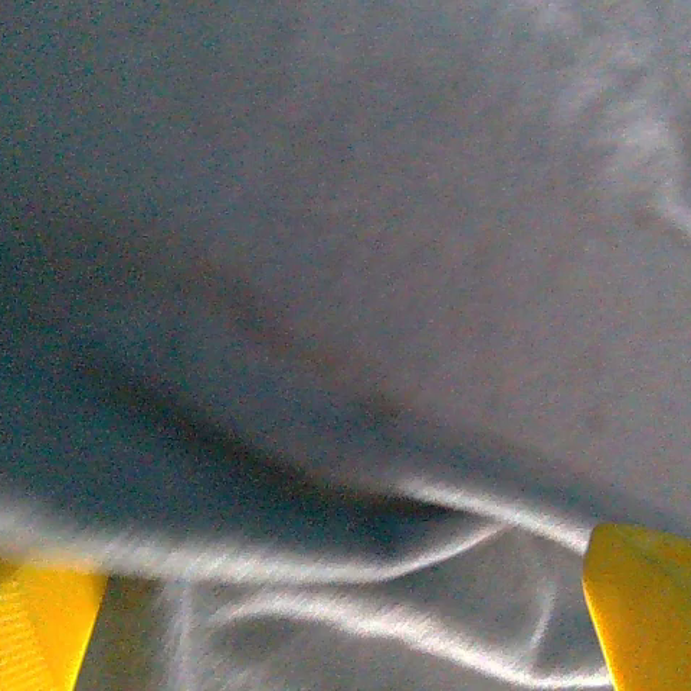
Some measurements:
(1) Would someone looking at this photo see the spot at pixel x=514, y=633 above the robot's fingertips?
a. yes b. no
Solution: b. no
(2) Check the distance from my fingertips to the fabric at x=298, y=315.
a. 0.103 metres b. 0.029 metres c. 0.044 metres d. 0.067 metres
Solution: c. 0.044 metres
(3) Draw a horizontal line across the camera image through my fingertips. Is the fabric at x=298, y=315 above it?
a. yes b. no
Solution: a. yes
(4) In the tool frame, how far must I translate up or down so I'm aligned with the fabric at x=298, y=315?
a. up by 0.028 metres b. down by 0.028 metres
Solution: a. up by 0.028 metres
